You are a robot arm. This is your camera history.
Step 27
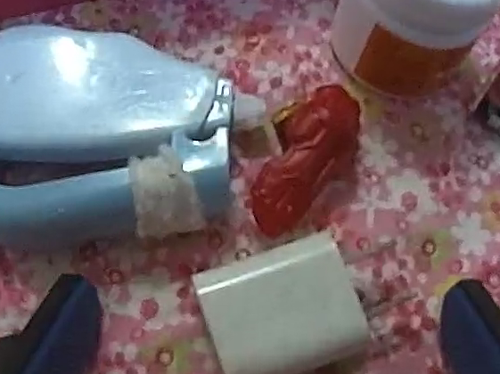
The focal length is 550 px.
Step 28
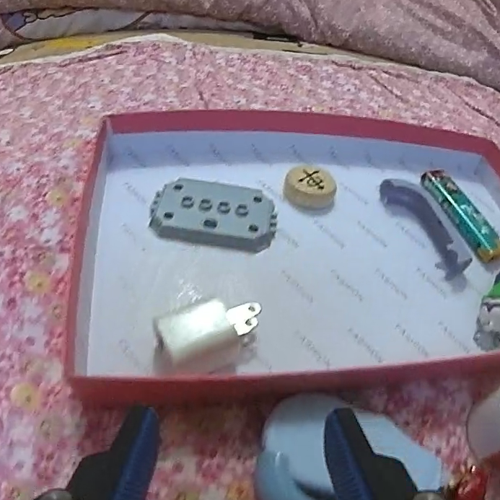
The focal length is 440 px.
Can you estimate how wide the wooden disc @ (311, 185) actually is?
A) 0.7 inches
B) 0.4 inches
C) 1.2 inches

C

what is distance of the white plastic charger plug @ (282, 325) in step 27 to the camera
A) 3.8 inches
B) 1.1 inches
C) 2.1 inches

A

